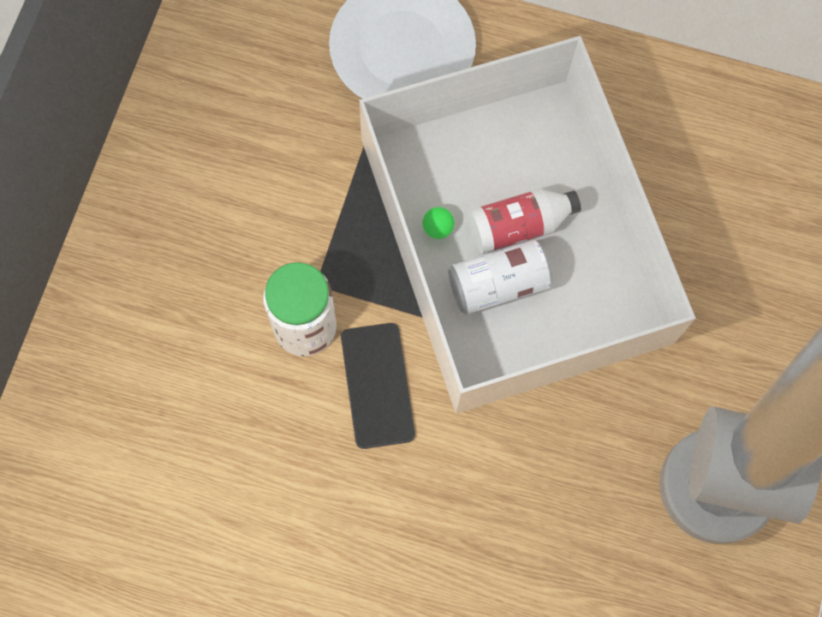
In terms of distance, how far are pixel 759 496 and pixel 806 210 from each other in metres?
0.488

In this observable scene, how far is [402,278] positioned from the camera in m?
1.626

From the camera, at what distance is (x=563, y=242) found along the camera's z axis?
5.388 feet

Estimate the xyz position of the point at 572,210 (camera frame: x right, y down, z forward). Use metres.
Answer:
(0.211, -0.128, 1.615)

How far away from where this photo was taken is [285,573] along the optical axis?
151.6 centimetres

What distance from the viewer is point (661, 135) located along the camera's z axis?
1692 millimetres

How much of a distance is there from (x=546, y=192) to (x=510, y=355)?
0.217 m

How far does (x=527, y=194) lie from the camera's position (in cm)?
160.7

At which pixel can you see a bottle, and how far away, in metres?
[520, 218], 1.588 metres

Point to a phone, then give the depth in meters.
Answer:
[378,386], 1.577 meters

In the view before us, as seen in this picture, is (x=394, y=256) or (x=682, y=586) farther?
(x=394, y=256)

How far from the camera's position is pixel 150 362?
1589 mm

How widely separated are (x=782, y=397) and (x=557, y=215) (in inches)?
19.32

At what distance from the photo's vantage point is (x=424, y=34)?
5.656ft

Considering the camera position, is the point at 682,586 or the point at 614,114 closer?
the point at 682,586

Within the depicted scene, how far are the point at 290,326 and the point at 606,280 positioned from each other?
1.431 ft

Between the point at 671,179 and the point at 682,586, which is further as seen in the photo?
the point at 671,179

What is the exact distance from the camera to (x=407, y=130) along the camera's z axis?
5.526ft

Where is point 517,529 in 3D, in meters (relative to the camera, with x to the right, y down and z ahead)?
(0.133, 0.274, 1.536)
